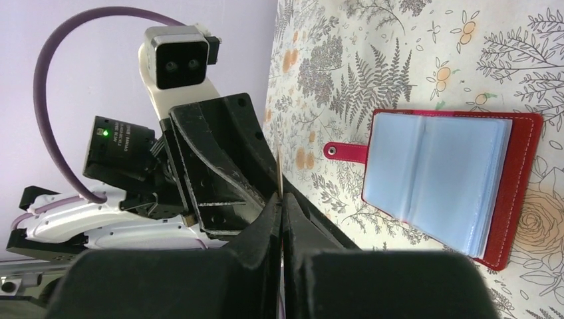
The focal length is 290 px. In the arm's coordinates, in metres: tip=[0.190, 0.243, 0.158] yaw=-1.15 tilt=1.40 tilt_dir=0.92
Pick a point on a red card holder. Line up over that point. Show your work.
Red card holder: at (527, 121)
Spot straight below the gripper: (476, 200)
Error right in the picture ≈ 0.034 m
Error up in the picture ≈ 0.046 m
Picture right, in the arm's axes = (cos(yaw), sin(yaw)) = (cos(-1.15), sin(-1.15)) = (0.408, -0.913)
Picture up, in the arm's axes = (-sin(yaw), cos(yaw)) = (0.913, 0.408)
Move = error right × picture right + error up × picture up = 0.034 × (0.408, -0.913) + 0.046 × (0.913, 0.408) = (0.056, -0.012) m
Goal = tip + move = (0.190, 0.243) + (0.056, -0.012) = (0.246, 0.231) m
Distance to move = √(0.056² + (-0.012)²) = 0.057 m
Lined up to begin with (within 0.02 m)? 0.057 ≥ 0.02, so no
